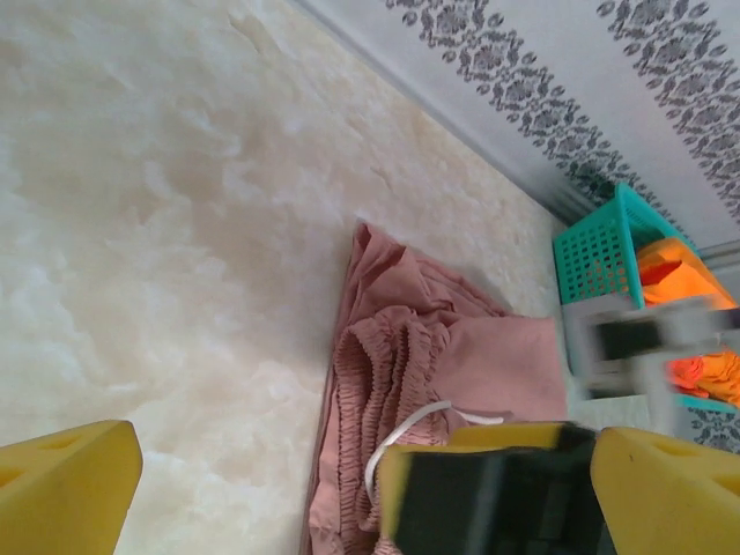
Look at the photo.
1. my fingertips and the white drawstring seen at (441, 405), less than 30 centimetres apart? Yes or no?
yes
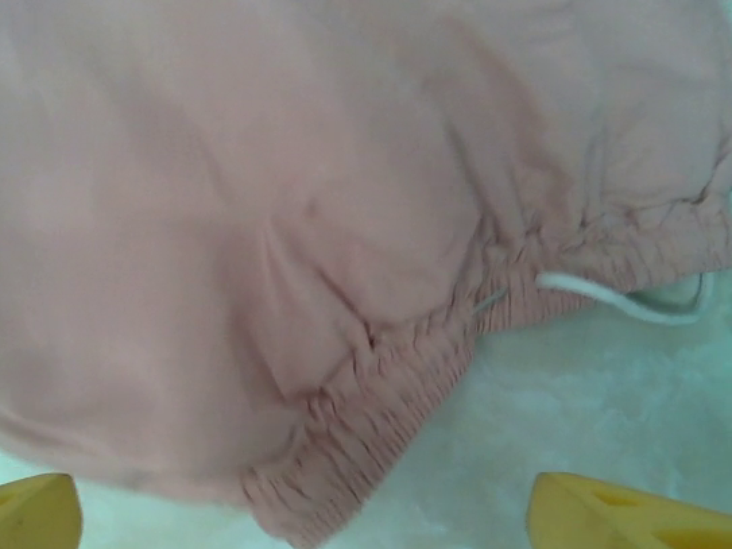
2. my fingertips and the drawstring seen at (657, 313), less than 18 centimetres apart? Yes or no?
no
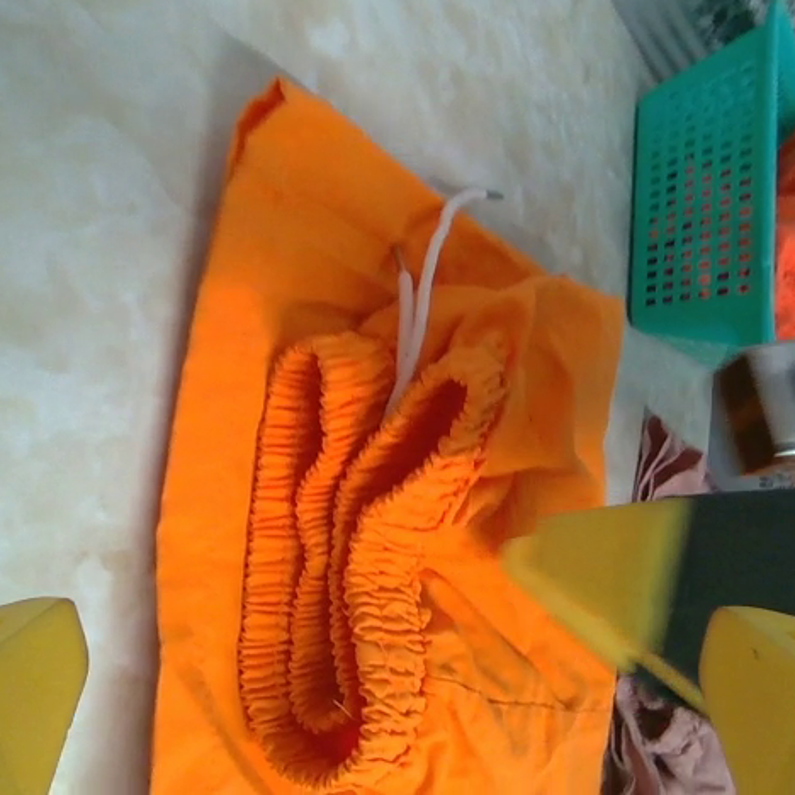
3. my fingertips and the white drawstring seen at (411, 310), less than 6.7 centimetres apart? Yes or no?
no
